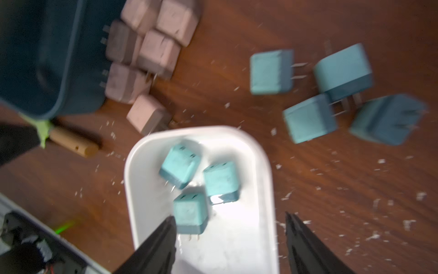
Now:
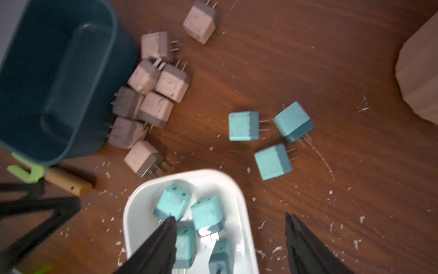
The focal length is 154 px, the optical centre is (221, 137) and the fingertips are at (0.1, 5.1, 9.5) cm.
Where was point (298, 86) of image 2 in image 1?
[351, 14]
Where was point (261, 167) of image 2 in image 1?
[292, 126]
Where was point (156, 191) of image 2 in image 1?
[162, 149]
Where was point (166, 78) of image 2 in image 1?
[168, 9]
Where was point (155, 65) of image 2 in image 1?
out of view
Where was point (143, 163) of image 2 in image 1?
[148, 120]
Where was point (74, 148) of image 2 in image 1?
[71, 101]
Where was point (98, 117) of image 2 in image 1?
[92, 62]
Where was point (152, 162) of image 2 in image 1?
[158, 120]
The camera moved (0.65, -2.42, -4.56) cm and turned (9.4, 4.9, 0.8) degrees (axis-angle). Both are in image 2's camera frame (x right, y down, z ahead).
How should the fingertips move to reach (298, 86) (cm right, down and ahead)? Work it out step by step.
Match in image 1: (351, 14)
Lens distortion: small
With the camera's turn undone = (351, 14) rotated by (-9.4, -4.9, -0.8) degrees = (317, 55)
Parallax in y = 55 - 86 = -31 px
Pixels from centre = 55 - 137 = -82 px
Depth = (focal length * move down - pixels from centre * move ahead) / parallax = (154 * (-2.42) - (-82) * (-4.56)) / (-31) = (-372.68 - 373.92) / (-31) = -746.6 / (-31) = 24.1 cm
Right of the camera ~ 12.0 cm
Down from the camera ~ -7.5 cm
Offset = (right, down, depth) - fingertips = (12.0, -7.5, 24.1) - (0.1, 5.1, 9.5) = (11.9, -12.6, 14.6) cm
Would the fingertips close on that exact spot? no
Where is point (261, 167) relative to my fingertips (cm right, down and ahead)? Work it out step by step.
Match in image 1: (292, 126)
Lens distortion: small, but non-square pixels can throw off triangulation
Depth by eye ~ 22.8 cm
Right of the camera ~ 5.8 cm
Down from the camera ~ 4.1 cm
Offset = (right, down, depth) - fingertips = (5.8, 4.1, 22.8) - (0.1, 5.1, 9.5) = (5.7, -1.0, 13.3) cm
Would the fingertips close on that exact spot? no
